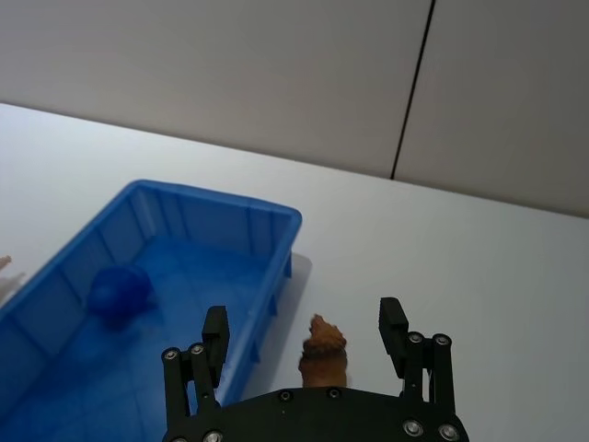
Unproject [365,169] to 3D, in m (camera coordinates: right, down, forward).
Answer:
(0.101, -0.072, 0.505)

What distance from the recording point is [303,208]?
0.45 meters

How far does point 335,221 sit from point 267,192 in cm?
9.8

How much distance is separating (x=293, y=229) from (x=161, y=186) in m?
0.14

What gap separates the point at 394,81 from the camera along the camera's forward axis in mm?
417

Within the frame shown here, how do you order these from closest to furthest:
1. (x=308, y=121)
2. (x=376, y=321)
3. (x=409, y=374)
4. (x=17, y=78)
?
(x=409, y=374) → (x=376, y=321) → (x=308, y=121) → (x=17, y=78)

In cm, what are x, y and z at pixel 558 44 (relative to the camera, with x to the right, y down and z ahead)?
(25.4, -17.0, 34.5)

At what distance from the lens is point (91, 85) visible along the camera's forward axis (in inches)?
21.98

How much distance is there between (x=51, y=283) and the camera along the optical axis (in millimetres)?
280

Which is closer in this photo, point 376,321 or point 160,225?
point 376,321

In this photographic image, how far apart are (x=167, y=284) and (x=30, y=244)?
0.17 metres

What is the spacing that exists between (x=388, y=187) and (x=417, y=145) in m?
0.06

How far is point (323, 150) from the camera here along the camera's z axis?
19.97 inches

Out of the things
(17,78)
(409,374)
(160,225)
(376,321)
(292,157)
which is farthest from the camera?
(17,78)

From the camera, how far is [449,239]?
0.41m

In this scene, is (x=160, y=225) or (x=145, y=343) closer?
(x=145, y=343)

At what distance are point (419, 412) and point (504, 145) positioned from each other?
0.41 m

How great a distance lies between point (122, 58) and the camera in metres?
0.51

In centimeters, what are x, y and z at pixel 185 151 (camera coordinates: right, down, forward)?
(-15.8, -10.3, 53.4)

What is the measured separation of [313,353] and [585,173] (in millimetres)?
392

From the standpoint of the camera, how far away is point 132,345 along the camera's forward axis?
30.6 centimetres

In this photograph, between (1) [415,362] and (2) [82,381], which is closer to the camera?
(1) [415,362]

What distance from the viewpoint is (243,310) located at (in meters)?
0.33
